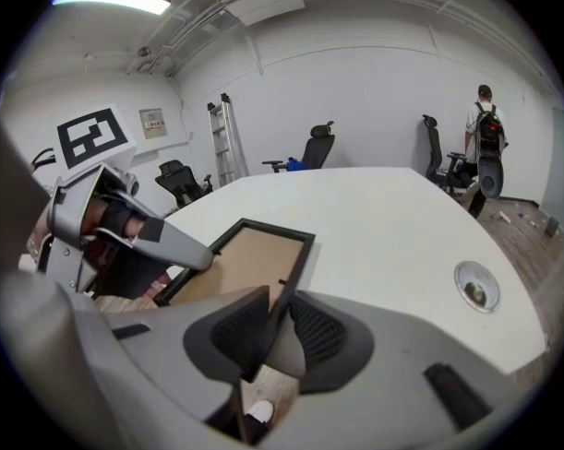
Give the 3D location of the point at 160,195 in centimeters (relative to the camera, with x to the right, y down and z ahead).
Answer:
(-214.0, -49.0, 194.0)

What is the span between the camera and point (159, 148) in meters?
1.717

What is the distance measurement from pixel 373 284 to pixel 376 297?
14 millimetres

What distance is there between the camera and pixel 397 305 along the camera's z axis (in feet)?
0.302

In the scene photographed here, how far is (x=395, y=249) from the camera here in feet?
0.472

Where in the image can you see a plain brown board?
[248, 260]

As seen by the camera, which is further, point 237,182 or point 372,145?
point 372,145

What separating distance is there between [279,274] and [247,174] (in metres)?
2.433

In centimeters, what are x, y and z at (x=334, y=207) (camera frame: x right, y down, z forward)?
(10.4, -3.5, 26.3)

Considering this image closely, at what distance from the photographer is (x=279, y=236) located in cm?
16.7

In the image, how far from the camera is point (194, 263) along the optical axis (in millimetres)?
109

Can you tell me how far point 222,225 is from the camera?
287 mm

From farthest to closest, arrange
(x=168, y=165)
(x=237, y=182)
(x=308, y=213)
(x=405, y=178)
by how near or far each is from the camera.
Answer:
1. (x=168, y=165)
2. (x=237, y=182)
3. (x=405, y=178)
4. (x=308, y=213)

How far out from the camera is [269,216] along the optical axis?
0.920 ft

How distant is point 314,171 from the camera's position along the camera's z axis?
54.9 cm

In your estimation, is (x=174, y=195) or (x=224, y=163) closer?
(x=174, y=195)

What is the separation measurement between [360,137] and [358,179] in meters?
1.768

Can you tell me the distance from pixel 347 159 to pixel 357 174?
5.483 feet
